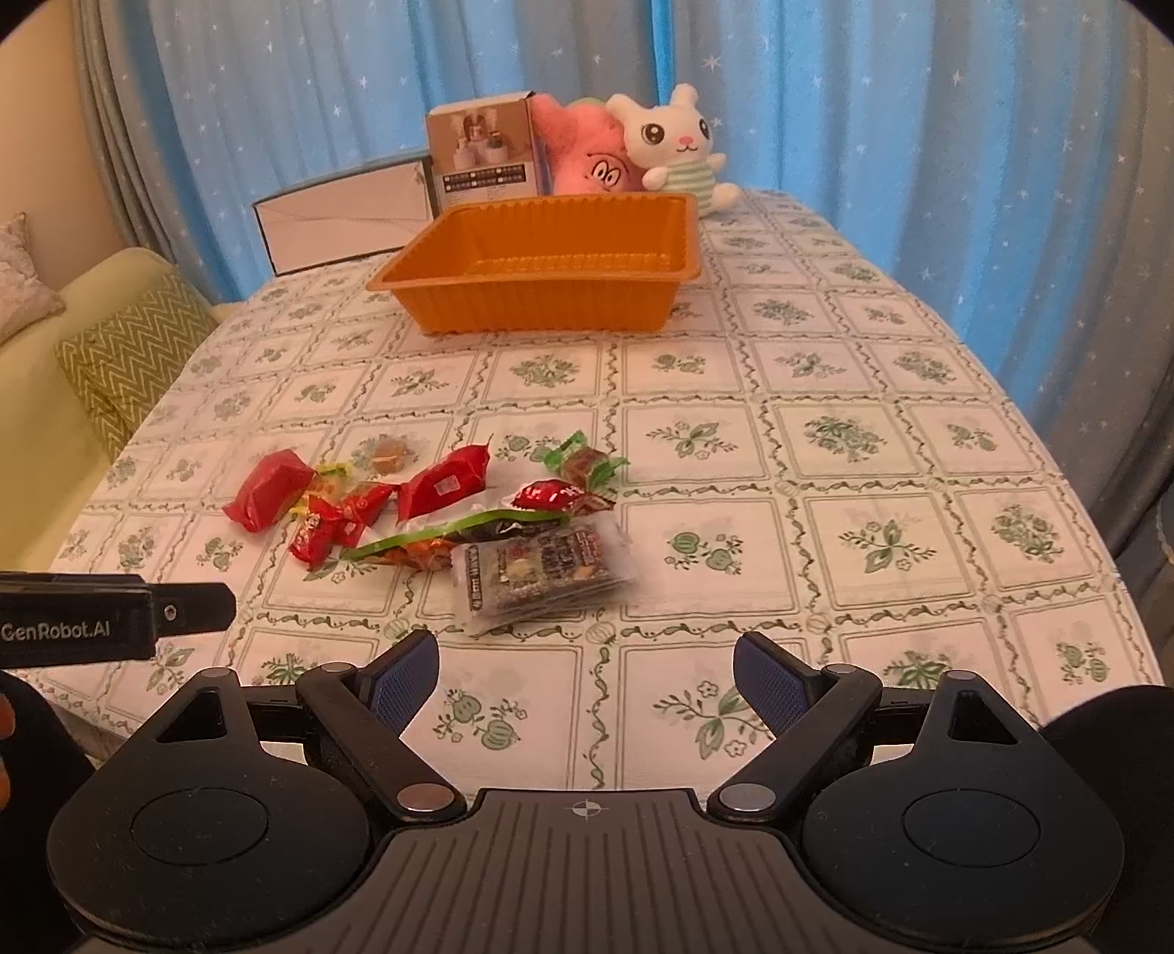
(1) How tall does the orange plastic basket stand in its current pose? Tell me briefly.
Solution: As it sits, the orange plastic basket is 0.063 meters tall.
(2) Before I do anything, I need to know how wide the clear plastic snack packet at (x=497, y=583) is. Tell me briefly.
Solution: The width of the clear plastic snack packet at (x=497, y=583) is 0.038 meters.
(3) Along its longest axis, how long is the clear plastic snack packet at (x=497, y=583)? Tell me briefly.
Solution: Measured end to end, the clear plastic snack packet at (x=497, y=583) is approximately 0.084 meters.
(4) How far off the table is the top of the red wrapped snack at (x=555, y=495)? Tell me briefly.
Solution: The top of the red wrapped snack at (x=555, y=495) is 0.028 meters above the table.
